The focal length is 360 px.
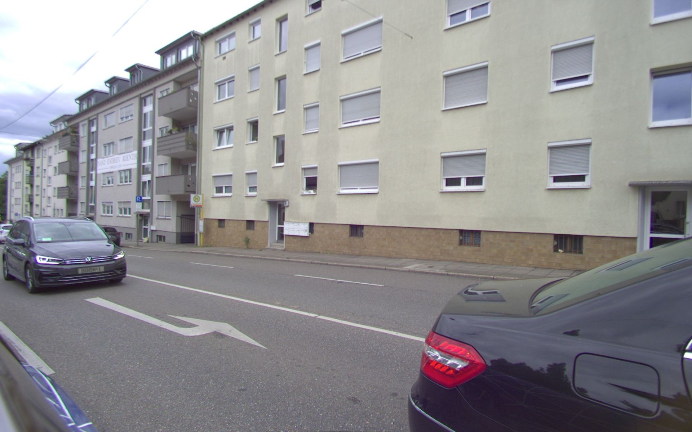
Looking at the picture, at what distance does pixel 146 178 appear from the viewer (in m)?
29.3

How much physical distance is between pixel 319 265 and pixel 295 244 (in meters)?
4.46

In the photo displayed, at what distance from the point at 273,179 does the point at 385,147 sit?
6.91 metres

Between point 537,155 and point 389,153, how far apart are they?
534 cm

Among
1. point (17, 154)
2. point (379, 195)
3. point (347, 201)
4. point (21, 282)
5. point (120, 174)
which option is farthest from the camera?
point (17, 154)

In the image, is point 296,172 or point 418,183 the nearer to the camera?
point 418,183

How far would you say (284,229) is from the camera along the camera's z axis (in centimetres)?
1828

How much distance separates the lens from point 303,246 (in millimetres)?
17523

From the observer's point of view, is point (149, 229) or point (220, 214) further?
point (149, 229)

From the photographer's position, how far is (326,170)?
16.7m

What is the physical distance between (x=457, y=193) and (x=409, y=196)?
1.90m

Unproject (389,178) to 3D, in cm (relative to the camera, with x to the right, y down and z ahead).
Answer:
(197, -144, 1450)

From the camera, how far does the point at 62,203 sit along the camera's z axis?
142ft

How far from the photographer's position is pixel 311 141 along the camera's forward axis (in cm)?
1730

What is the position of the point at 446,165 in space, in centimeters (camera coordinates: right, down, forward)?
(386, -176, 1318)

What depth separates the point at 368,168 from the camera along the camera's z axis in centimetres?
1529

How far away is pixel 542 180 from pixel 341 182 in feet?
26.5

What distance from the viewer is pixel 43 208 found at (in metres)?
49.2

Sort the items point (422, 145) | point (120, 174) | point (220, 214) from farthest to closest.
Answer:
1. point (120, 174)
2. point (220, 214)
3. point (422, 145)

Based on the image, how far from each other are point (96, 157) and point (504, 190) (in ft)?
128

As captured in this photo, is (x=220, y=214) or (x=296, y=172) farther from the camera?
(x=220, y=214)

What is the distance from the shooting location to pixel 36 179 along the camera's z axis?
5177 centimetres

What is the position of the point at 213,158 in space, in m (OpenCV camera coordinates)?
(-8.04, -3.44, 22.71)
